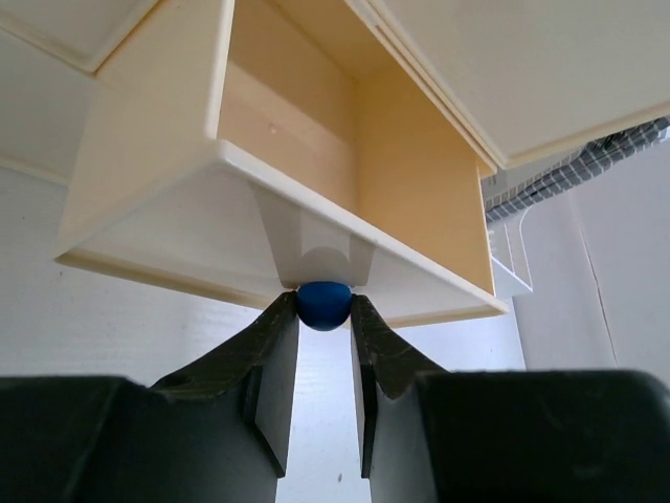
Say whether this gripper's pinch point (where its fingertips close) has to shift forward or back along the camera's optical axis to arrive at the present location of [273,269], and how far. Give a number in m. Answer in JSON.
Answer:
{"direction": "back", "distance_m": 0.032}

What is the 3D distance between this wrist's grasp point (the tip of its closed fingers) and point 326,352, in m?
0.173

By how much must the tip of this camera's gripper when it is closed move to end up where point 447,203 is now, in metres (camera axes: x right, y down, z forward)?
(0.059, -0.042, 0.051)

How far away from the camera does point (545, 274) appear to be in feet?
2.486

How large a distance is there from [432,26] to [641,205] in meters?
0.744

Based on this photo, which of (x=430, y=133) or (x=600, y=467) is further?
(x=430, y=133)

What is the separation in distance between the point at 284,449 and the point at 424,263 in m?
0.066

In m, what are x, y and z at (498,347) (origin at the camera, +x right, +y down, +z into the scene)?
(0.255, 0.143, 0.647)

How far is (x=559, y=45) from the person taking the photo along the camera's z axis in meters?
0.128

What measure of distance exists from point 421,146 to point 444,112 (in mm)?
60

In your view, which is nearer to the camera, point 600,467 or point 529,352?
point 600,467

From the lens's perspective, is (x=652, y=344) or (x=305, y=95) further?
(x=652, y=344)

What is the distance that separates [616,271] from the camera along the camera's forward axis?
0.689 meters

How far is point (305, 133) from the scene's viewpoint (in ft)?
0.681

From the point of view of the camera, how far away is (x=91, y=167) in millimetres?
104

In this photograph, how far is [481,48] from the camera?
0.420 feet

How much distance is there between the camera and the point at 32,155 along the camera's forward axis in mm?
165

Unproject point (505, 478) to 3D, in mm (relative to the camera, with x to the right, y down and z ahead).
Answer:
(12, 15, 28)

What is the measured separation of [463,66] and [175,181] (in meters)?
0.107

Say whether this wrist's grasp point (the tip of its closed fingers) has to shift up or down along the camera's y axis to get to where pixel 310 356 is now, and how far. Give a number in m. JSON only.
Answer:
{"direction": "down", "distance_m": 0.056}

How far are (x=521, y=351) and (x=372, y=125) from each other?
65.1 centimetres

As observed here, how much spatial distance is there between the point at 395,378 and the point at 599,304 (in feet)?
2.503

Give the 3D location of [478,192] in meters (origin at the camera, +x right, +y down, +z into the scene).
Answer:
(0.067, -0.031, 0.193)

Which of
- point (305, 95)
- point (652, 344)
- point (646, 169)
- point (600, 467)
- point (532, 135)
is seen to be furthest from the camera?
point (646, 169)

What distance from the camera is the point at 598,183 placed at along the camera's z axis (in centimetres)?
73.1

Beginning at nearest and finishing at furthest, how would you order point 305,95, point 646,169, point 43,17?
point 43,17 → point 305,95 → point 646,169

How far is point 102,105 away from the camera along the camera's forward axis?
0.114 meters
